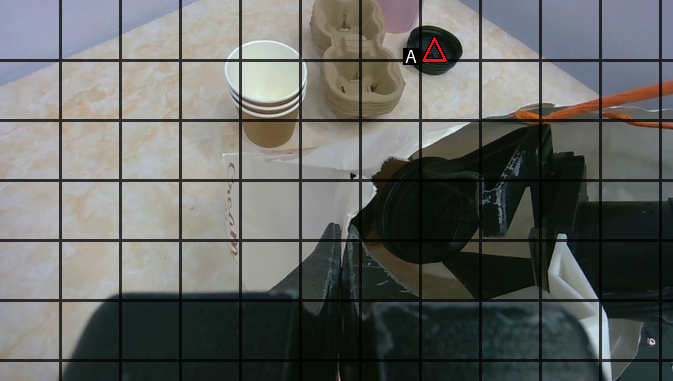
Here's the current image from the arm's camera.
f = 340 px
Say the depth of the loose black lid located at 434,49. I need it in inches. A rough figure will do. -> About 23 inches from the camera.
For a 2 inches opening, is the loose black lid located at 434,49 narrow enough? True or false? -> False.
